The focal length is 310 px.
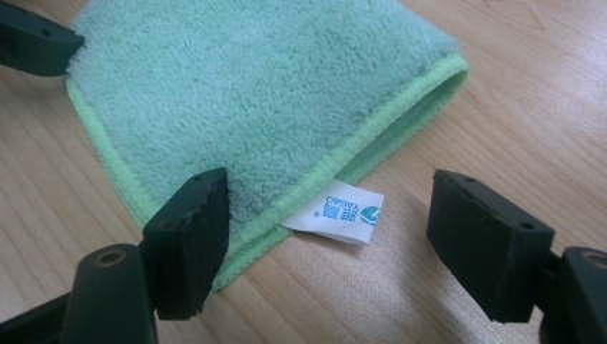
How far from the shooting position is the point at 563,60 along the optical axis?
5.48 inches

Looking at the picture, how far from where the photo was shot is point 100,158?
0.119 meters

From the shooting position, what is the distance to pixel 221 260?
0.269 ft

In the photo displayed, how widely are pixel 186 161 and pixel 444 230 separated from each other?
0.253 feet

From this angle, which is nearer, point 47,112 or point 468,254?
point 468,254

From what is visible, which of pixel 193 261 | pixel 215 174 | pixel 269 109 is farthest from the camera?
pixel 269 109

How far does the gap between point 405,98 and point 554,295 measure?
2.60 inches

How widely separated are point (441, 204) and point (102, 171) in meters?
0.121

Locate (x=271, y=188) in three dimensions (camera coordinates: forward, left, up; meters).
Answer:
(0.097, 0.010, -0.005)

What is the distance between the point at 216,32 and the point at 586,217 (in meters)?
0.145

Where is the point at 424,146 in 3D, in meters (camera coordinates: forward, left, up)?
(0.121, -0.047, 0.010)

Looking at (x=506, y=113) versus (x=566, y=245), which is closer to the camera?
(x=566, y=245)

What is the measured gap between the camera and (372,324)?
94mm

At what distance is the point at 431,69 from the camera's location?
0.101m

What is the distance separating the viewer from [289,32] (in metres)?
0.102

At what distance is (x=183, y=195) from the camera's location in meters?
0.075

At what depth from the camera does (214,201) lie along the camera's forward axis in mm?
79

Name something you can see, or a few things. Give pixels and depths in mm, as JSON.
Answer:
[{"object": "cloth", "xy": [251, 92], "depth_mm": 114}, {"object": "white label", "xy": [337, 215], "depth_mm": 103}]
